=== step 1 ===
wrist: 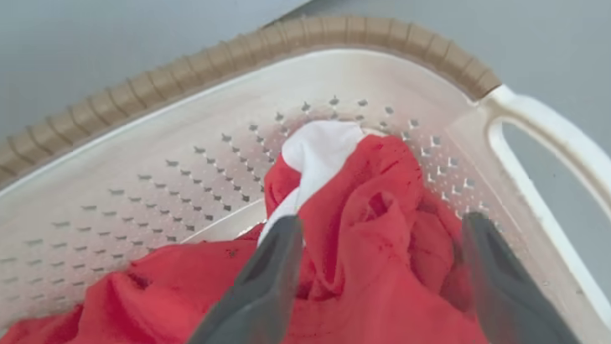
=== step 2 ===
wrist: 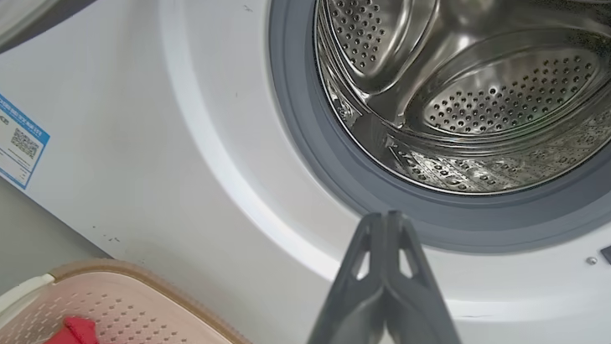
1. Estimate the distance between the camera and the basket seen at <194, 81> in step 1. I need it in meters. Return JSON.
{"result_m": 0.162}
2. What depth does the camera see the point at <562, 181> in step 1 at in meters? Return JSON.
{"result_m": 0.288}
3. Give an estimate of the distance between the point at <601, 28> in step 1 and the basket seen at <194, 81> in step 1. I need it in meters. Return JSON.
{"result_m": 0.330}
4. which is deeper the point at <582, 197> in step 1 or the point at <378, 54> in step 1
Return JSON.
{"result": "point at <582, 197> in step 1"}
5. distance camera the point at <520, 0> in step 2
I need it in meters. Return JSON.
{"result_m": 0.587}
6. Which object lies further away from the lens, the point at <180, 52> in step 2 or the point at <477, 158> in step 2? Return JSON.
{"result": "point at <477, 158> in step 2"}
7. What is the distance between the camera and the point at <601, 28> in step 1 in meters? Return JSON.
{"result_m": 0.310}
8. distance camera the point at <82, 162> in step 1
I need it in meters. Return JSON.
{"result_m": 0.172}
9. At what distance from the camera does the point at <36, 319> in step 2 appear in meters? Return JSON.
{"result_m": 0.410}
